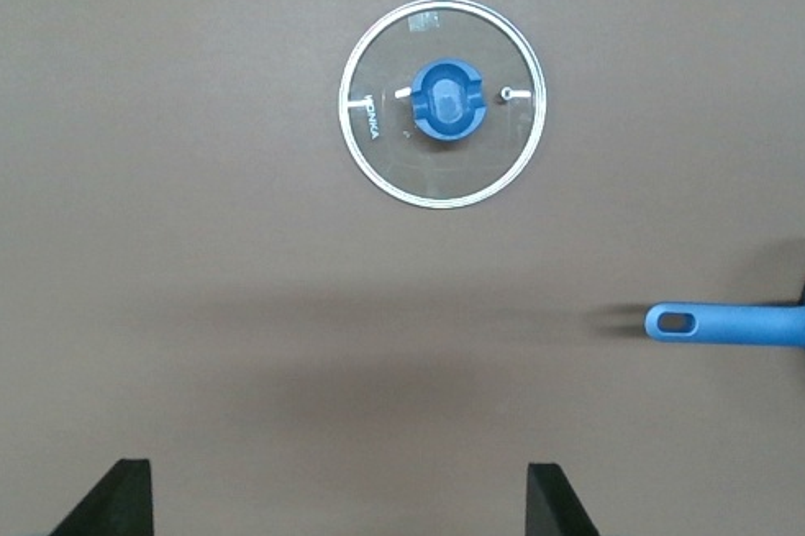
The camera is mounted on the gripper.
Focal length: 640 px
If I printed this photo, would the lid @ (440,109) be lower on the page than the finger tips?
no

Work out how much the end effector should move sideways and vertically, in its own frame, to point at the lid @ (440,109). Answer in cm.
right 5.3 cm; up 12.9 cm

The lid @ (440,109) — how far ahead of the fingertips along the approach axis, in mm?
about 328 mm

